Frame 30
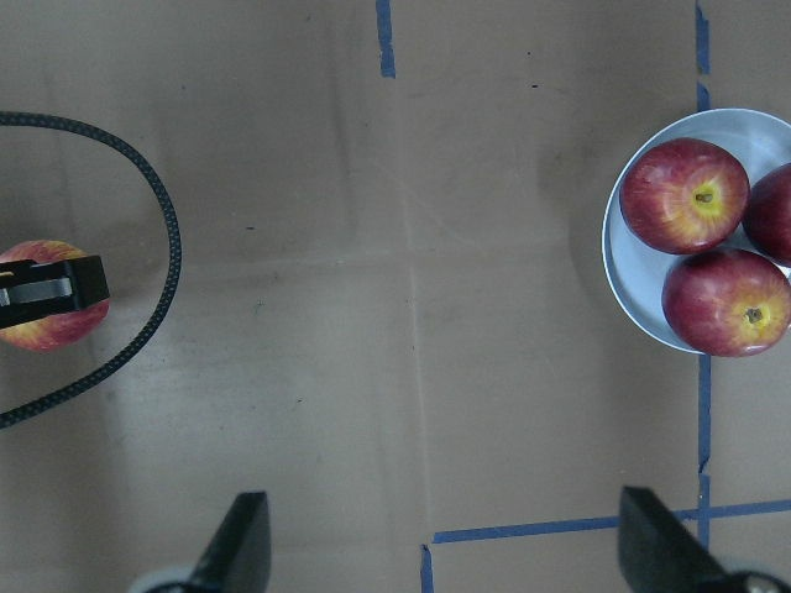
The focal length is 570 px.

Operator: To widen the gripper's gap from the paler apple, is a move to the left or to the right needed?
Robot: Left
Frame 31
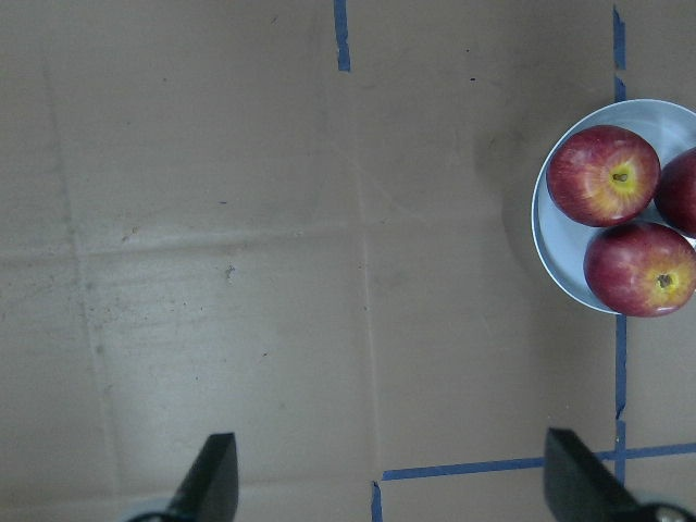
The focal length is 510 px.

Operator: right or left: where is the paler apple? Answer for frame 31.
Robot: Right
